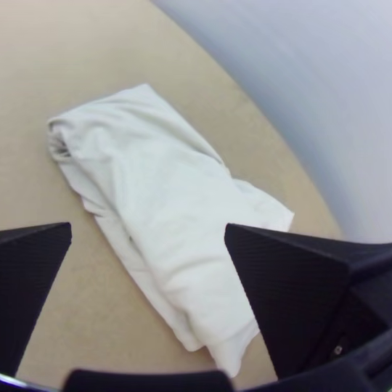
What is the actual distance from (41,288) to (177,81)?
1.090 feet

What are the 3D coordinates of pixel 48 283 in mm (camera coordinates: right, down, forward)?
(-54, 36, 79)

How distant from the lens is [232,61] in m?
0.415

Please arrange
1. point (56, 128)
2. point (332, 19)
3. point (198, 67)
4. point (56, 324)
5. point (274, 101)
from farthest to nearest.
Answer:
point (274, 101) → point (198, 67) → point (332, 19) → point (56, 128) → point (56, 324)

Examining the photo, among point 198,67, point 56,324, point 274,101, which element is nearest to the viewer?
point 56,324

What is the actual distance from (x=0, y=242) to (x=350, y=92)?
438 mm

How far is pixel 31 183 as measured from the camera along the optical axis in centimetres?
20.4

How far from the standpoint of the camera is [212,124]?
0.337 meters

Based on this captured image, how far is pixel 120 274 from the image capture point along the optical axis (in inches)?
8.73

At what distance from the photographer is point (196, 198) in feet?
0.754

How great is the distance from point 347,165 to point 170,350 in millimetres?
401

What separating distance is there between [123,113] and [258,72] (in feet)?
0.944

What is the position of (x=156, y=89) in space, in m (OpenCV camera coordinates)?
(-0.051, -0.145, 0.313)

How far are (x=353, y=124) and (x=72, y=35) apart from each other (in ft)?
1.536

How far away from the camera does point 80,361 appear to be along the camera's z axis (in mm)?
176

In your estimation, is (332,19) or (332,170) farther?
(332,170)

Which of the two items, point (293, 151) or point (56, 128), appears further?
point (293, 151)

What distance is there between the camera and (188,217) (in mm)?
220

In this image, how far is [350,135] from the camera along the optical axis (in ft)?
1.175

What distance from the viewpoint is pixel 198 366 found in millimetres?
225

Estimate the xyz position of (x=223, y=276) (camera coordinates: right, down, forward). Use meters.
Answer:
(0.024, 0.067, 0.202)

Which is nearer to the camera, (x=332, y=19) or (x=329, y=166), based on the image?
(x=332, y=19)

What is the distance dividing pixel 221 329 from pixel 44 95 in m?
0.310
